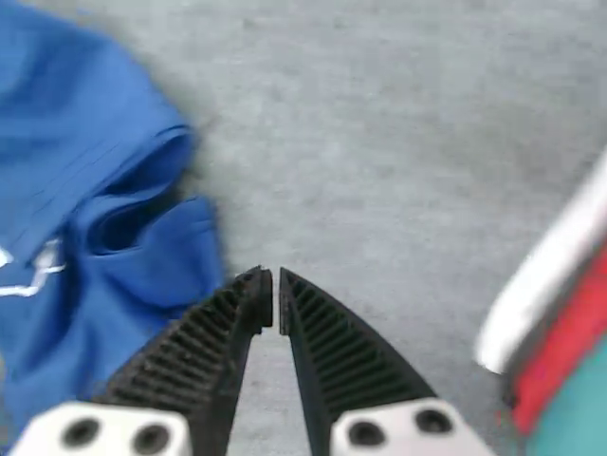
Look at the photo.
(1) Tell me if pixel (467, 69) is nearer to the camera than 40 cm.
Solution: Yes.
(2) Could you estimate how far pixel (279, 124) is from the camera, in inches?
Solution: It's 8.5 in away.
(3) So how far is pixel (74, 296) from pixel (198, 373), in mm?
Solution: Straight line: 172 mm.
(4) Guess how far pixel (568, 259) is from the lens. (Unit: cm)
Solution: Roughly 21.4 cm from the viewpoint.
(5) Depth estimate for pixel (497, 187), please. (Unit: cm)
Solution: 21.6 cm or so.
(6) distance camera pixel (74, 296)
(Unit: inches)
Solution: 9.1 in, roughly.
